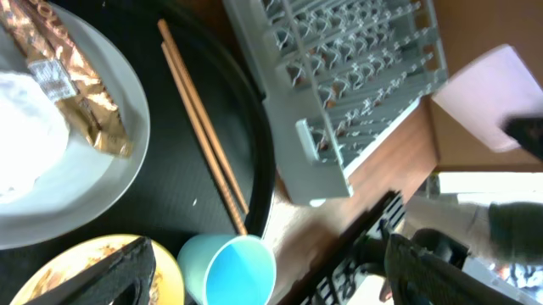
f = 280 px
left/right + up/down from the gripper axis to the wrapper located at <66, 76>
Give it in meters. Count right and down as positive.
[-0.17, -0.03]
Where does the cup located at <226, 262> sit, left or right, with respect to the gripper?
left
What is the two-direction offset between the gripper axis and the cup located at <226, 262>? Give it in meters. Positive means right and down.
[-0.05, 0.16]
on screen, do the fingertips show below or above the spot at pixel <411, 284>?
above
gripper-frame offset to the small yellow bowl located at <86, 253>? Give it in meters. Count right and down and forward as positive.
[-0.15, 0.09, 0.09]
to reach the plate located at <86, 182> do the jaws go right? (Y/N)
N
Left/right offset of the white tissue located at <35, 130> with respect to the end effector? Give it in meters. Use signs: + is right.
-0.17
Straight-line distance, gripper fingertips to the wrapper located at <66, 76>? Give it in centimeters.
23
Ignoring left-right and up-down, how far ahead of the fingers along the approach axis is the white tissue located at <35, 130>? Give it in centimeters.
12
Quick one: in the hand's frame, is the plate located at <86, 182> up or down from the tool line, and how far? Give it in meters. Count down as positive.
0.06
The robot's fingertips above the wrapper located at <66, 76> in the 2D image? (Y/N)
N
